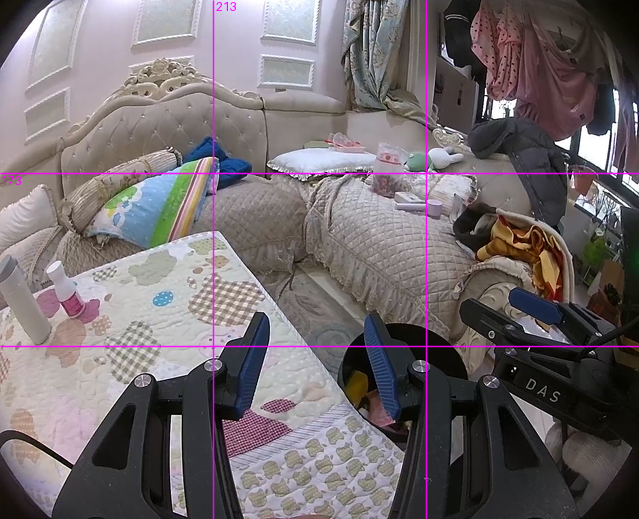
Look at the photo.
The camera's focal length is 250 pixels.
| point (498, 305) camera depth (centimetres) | 53.4 |
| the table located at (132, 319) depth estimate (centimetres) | 31.8 |
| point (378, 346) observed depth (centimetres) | 9.7 |
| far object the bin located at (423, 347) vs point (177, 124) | point (177, 124) |
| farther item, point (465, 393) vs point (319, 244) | point (319, 244) |
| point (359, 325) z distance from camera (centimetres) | 100.6 |
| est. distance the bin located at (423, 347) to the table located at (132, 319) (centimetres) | 49.8 |
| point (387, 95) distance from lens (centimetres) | 139.7 |
